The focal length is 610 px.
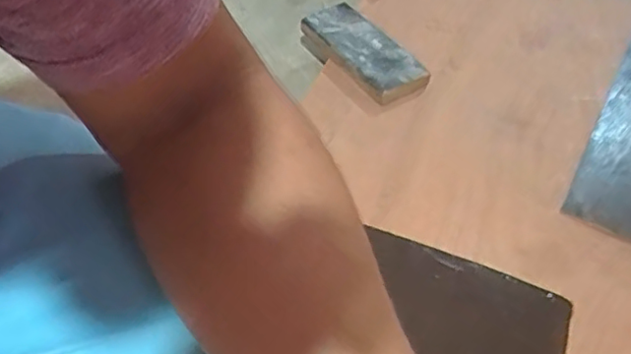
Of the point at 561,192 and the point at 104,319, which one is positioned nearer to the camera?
the point at 104,319

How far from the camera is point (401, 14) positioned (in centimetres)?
99.0

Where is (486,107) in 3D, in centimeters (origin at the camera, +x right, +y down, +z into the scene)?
(23.2, -9.4, 83.7)

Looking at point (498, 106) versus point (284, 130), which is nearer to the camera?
point (284, 130)

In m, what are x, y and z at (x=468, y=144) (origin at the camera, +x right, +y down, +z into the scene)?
(0.197, -0.042, 0.794)

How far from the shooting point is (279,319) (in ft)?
0.780

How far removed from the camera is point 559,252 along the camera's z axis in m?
0.680

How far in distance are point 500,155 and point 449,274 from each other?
19.5 cm

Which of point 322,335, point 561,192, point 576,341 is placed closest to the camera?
point 322,335

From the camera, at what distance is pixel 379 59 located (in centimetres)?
85.6

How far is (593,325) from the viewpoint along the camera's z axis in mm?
624

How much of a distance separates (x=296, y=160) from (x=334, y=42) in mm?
637

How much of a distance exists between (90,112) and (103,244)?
0.069 metres

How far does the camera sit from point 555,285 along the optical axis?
0.651m

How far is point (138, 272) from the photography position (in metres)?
0.294

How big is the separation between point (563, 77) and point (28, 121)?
29.63 inches

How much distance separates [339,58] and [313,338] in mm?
681

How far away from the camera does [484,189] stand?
0.739m

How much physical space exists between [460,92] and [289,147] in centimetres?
64.3

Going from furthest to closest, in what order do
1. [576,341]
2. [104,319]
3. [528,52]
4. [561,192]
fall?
[528,52] > [561,192] > [576,341] > [104,319]

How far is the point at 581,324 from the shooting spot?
24.67 inches

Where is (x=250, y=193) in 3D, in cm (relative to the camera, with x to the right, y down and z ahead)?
(-2.7, 0.7, 25.0)

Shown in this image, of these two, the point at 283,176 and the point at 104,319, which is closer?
the point at 283,176
